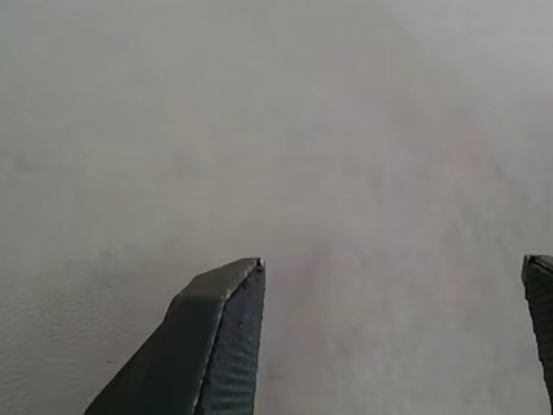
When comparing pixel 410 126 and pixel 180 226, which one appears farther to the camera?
pixel 410 126

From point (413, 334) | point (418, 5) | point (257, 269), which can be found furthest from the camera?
point (418, 5)

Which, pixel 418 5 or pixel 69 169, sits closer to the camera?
pixel 69 169

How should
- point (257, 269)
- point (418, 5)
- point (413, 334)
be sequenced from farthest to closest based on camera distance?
1. point (418, 5)
2. point (413, 334)
3. point (257, 269)

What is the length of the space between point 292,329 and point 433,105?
102 millimetres

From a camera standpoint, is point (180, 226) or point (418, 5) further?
point (418, 5)

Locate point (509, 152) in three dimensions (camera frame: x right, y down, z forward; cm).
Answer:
(8.1, -1.9, 20.6)

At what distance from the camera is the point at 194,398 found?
0.07m

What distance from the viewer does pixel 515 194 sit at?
0.20 meters

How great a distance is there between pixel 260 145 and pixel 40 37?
0.05 m

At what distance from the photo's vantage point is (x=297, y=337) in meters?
0.12

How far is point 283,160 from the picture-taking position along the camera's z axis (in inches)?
5.66

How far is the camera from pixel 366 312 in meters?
0.14

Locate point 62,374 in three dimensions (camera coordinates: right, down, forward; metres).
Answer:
(-0.033, 0.026, 0.097)

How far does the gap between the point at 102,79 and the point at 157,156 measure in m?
0.02

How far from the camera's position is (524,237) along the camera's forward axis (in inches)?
7.38

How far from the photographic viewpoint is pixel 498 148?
0.20 metres

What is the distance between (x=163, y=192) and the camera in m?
0.12

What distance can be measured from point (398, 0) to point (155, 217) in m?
0.13

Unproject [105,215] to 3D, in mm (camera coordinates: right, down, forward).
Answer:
(-31, 2, 114)

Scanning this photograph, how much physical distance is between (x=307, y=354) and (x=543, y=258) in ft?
0.16

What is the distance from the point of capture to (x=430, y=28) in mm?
214

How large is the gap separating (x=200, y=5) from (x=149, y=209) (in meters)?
0.06
